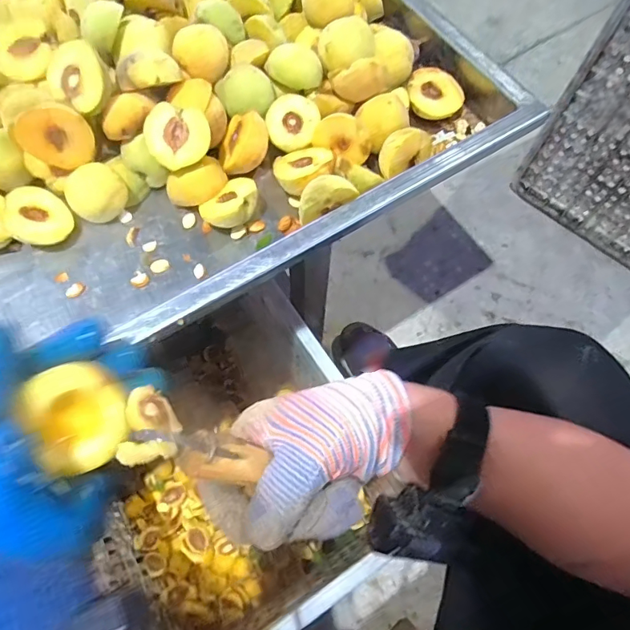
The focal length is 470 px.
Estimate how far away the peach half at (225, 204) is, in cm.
45.9
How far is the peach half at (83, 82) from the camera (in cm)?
43.6
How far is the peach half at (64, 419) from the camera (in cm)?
26.5
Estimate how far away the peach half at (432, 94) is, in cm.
52.1
